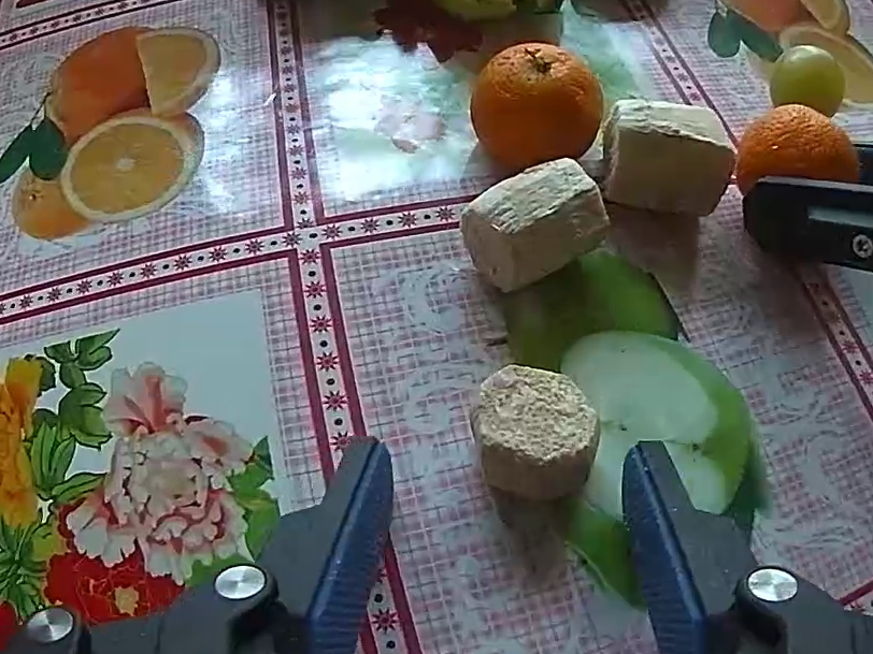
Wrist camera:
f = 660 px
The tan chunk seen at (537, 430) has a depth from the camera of 11.6 cm.
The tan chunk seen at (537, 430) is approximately 2.3 cm in width.
